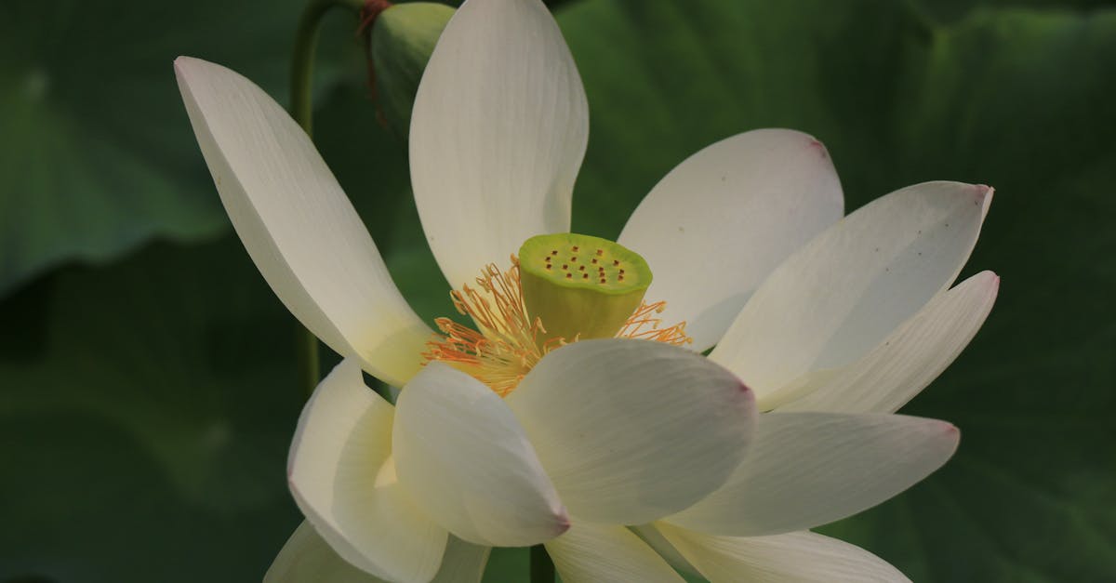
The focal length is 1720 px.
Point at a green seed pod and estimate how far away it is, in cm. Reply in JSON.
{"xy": [580, 284], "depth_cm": 40.7}
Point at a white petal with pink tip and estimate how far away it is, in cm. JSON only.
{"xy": [731, 223], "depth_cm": 45.2}
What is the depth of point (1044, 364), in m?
0.552
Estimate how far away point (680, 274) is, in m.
0.454
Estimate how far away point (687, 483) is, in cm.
34.2
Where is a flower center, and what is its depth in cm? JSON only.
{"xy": [548, 307], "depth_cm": 41.8}
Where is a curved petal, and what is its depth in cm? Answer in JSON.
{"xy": [299, 222], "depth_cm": 39.7}
